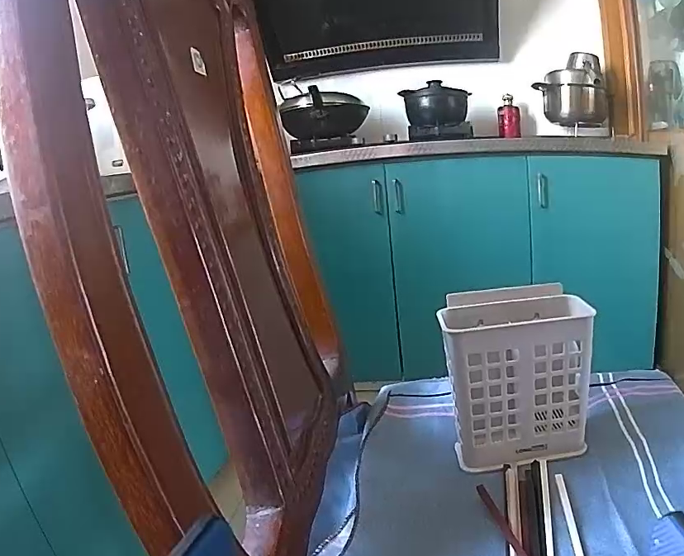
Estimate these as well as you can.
I need to know if the surface at (257, 93) is closer than 100 cm to the camera. Yes
Estimate how far from the lens the white perforated plastic holder is. (Use 'None' if it's out of view.) 44 cm
